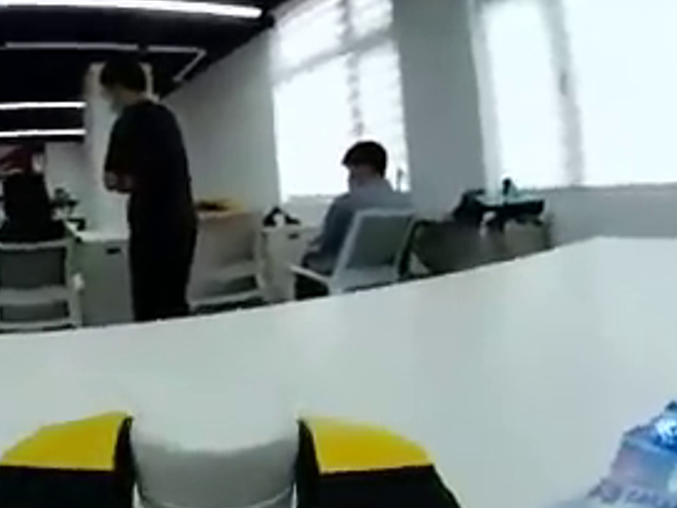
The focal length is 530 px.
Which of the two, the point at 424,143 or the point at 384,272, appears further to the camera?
the point at 424,143

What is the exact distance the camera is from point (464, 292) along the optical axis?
1.14 m

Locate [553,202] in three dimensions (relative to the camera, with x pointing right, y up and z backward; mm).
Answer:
(1196, 238, -2731)

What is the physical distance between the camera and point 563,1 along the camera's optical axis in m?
2.46

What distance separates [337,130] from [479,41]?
5.208 feet

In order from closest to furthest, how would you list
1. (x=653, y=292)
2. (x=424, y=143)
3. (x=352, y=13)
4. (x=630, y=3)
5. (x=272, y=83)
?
(x=653, y=292)
(x=630, y=3)
(x=424, y=143)
(x=352, y=13)
(x=272, y=83)

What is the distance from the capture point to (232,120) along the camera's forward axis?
5.71 m

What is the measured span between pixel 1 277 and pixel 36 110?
120.29 inches

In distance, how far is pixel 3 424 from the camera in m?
0.46

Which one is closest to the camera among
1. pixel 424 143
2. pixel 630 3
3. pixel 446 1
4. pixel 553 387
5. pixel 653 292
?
pixel 553 387

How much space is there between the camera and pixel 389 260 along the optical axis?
2.68m

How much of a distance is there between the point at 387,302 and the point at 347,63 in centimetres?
341.7

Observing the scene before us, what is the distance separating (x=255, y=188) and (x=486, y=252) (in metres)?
3.39

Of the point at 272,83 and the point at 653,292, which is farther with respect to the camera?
the point at 272,83

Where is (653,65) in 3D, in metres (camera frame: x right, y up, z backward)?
(1.586, 0.811, -2.120)

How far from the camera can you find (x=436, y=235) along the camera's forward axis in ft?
8.80

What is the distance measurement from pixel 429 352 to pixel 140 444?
2.255 ft

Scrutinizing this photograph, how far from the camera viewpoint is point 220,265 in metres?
3.14

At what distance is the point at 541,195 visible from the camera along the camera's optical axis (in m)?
2.79

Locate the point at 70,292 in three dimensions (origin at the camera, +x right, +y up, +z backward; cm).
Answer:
(-138.4, -23.7, -251.4)

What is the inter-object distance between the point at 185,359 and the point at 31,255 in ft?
6.93

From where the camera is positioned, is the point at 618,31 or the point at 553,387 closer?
the point at 553,387

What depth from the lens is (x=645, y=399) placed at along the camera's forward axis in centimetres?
49.5
